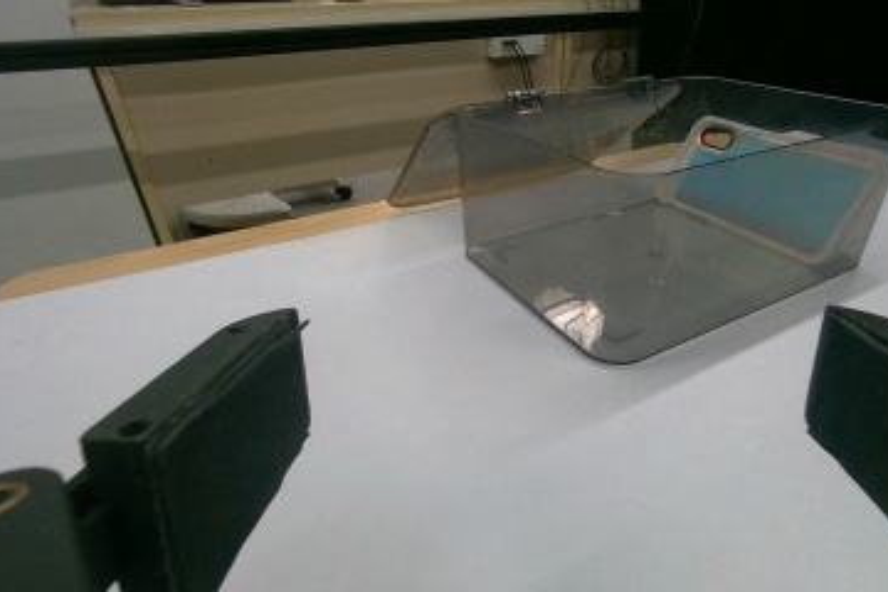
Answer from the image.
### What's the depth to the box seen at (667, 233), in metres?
I'd estimate 0.233 m.

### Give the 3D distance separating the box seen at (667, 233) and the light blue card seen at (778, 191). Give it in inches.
Around 2.9 in.

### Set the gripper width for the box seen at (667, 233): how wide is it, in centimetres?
About 25.7 cm, judging by the image.

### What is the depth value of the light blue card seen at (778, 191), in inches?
Close to 10.3 in.

